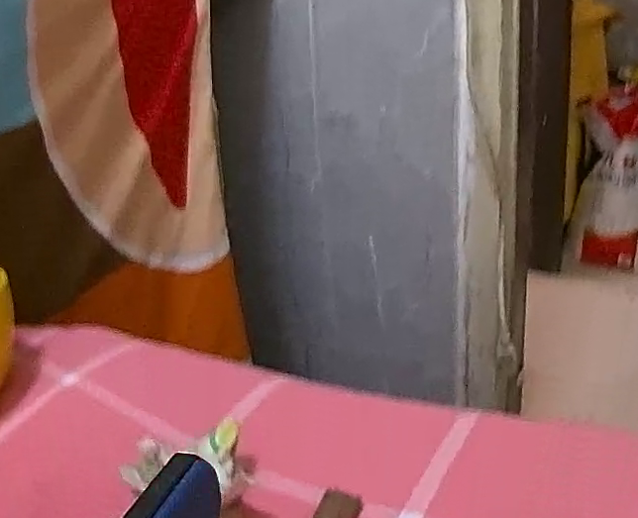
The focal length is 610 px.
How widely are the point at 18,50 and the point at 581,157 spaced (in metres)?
1.31

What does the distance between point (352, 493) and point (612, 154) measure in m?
1.27

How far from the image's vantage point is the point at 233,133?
2.222 feet

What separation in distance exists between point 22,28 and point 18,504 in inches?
10.92

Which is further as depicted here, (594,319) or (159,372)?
(594,319)

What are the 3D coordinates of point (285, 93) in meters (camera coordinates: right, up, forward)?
(-0.040, 0.174, 0.631)

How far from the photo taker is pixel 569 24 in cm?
116.5

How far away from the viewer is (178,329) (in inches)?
20.98

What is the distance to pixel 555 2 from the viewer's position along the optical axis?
1.15 m

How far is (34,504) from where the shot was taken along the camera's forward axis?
236 mm

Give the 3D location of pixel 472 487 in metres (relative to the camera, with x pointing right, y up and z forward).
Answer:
(0.058, -0.091, 0.223)

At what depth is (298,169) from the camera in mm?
662

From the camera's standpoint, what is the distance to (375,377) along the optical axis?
28.91 inches

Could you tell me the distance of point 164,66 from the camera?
46.8cm

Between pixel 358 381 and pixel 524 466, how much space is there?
527 mm

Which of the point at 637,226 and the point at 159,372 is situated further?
the point at 637,226

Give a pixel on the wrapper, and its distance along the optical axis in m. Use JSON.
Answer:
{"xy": [222, 450], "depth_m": 0.235}

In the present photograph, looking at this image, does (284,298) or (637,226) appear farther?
(637,226)
